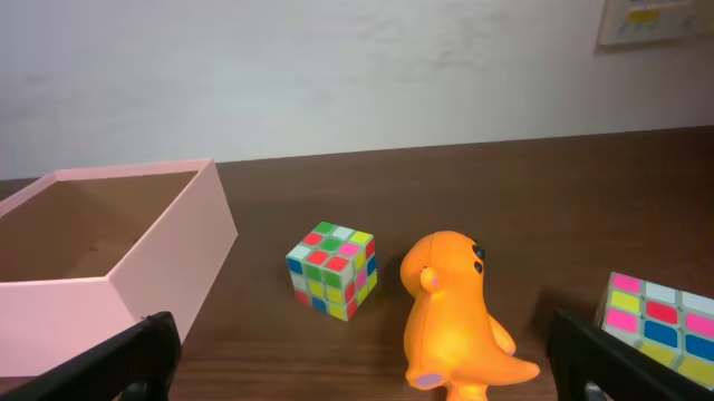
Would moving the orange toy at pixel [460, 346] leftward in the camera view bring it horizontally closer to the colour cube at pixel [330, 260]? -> yes
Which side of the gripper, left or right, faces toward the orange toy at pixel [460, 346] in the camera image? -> right
